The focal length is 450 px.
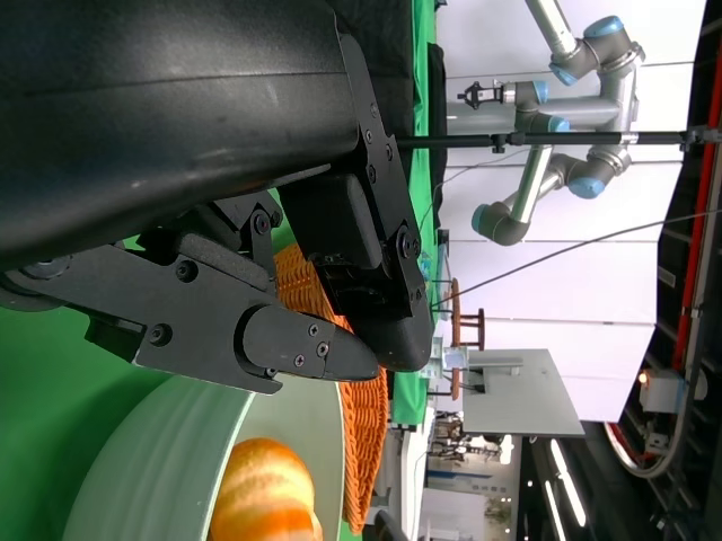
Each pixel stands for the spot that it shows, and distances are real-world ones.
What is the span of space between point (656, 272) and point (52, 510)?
2.421 metres

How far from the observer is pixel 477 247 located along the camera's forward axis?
2.258m

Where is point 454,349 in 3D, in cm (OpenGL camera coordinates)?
(21.1, -19.4, -108.9)

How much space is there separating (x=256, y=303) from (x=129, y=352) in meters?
0.029

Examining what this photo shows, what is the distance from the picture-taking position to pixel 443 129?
4.370 ft

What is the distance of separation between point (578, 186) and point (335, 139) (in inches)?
71.63

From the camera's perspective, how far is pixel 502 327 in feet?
7.476

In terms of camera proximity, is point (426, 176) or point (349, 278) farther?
point (426, 176)

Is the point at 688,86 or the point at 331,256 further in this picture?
the point at 688,86

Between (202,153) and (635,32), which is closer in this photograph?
(202,153)

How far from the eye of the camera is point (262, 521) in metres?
0.213

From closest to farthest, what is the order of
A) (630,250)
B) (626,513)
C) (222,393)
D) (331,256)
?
(331,256) → (222,393) → (630,250) → (626,513)

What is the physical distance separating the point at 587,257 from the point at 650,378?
10.096 ft

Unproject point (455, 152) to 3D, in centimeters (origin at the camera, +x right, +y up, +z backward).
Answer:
(40.1, 55.2, -204.5)

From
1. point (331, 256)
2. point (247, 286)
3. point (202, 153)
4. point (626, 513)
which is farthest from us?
point (626, 513)

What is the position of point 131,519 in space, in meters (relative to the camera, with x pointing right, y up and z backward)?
(-0.084, -0.087, -0.153)

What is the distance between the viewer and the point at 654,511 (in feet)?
15.776

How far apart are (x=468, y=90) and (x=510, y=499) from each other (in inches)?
238.86

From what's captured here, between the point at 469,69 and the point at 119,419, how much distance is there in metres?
2.093

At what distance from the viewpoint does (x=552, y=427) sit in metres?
1.322

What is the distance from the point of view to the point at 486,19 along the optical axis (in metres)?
1.904

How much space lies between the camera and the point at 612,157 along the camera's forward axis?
64.54 inches

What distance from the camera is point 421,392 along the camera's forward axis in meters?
1.123
